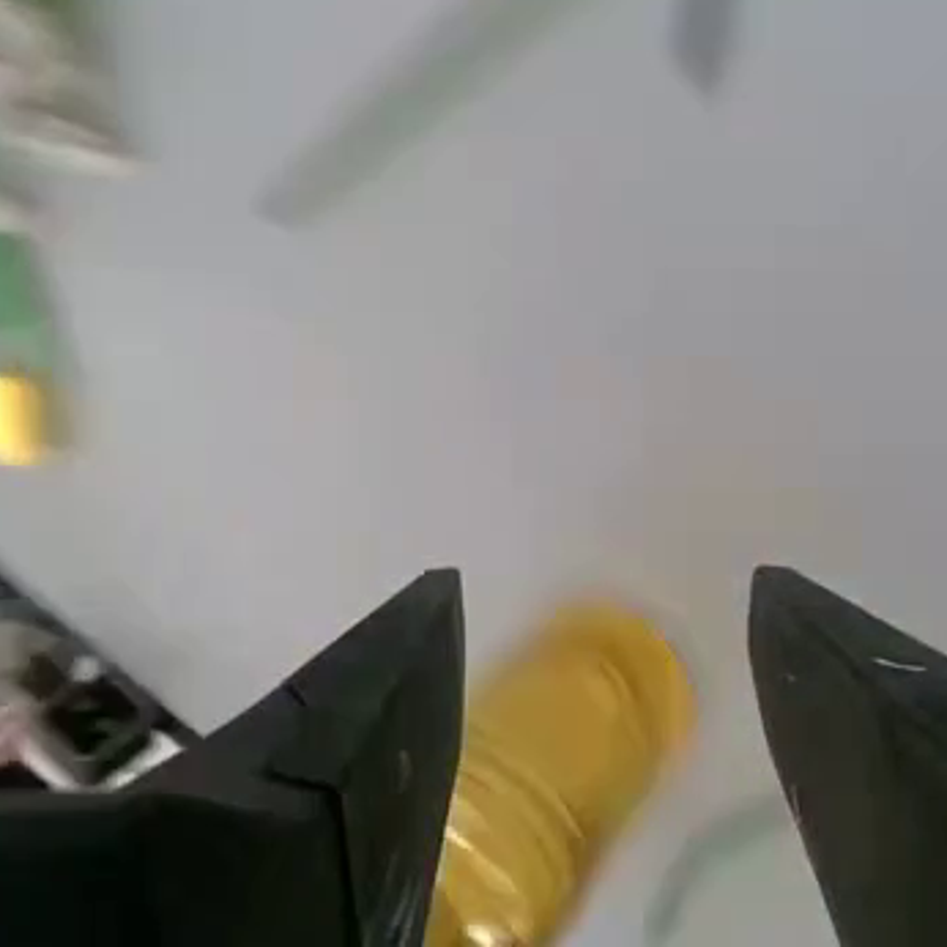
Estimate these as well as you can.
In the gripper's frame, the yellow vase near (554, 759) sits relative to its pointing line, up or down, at 11.5 centimeters down.
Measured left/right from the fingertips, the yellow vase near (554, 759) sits 0.2 centimeters to the left.
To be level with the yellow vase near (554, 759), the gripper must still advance 11.2 centimeters.
